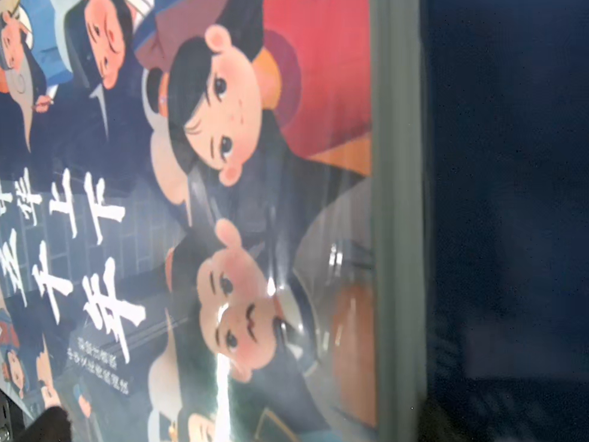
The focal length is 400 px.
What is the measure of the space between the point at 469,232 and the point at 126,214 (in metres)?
0.090

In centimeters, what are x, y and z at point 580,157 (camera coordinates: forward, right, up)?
(7.9, 4.9, 1.1)

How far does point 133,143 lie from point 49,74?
49 millimetres

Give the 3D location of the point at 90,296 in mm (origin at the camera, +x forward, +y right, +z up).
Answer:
(136, -72, -25)

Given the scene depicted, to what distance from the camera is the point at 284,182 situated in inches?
3.35

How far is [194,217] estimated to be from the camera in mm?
101

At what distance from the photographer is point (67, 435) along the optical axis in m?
0.090

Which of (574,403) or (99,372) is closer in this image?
(574,403)

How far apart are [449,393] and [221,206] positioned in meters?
0.066

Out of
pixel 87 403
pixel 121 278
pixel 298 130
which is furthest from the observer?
pixel 87 403

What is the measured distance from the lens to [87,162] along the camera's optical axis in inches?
4.84

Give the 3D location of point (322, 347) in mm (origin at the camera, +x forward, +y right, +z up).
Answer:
(88, 5, -24)

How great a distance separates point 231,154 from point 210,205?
0.046 ft

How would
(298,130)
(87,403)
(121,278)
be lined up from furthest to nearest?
(87,403) → (121,278) → (298,130)

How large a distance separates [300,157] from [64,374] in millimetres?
142

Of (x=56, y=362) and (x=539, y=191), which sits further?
(x=56, y=362)

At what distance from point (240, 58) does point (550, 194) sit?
0.064 metres

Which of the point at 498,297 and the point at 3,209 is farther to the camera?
the point at 3,209

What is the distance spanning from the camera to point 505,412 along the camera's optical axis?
0.097 m

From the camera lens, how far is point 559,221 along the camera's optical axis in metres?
0.083

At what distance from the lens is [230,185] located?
0.093 metres

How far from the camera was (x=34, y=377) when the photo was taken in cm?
17.9

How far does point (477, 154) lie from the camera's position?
0.086 m
